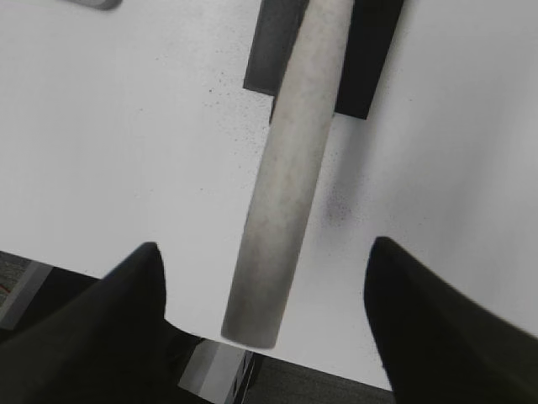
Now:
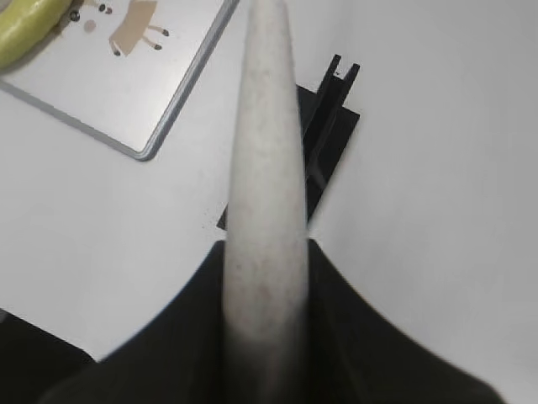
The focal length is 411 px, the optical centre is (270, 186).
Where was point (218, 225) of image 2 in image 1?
[245, 87]
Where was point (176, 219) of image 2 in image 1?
[182, 91]
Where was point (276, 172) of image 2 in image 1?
moved
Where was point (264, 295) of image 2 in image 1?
moved
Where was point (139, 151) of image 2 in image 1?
out of view
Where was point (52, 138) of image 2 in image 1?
out of view
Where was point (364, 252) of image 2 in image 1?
[490, 81]
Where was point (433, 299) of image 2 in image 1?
out of view
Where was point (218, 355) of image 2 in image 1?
on the gripper
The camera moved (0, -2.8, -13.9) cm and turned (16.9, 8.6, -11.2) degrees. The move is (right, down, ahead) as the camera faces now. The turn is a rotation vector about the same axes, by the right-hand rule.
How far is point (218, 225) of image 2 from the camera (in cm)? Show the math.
Match in image 1: (245, 87)
Lens distortion: small
With the camera's turn undone = (245, 87) rotated by (-16.9, -8.6, 11.2) degrees = (191, 200)
Shift in x = 191 - 218 = -27 px
Pixels from centre = 191 - 270 = -79 px
Depth = (focal length * move right - pixels from centre * move ahead) / shift = (411 * 0 - (-79) * (-13.9)) / (-27) = (0 - 1098.1) / (-27) = -1098.1 / (-27) = 40.7 cm
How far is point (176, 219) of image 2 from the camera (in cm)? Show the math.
Match in image 1: (182, 91)
Lens distortion: small
With the camera's turn undone = (182, 91) rotated by (-16.9, -8.6, 11.2) degrees = (127, 191)
Shift in x = 127 - 176 = -49 px
Pixels from centre = 127 - 270 = -143 px
Depth = (focal length * move right - pixels from centre * move ahead) / shift = (411 * 0 - (-143) * (-13.9)) / (-49) = (0 - 1987.7) / (-49) = -1987.7 / (-49) = 40.6 cm
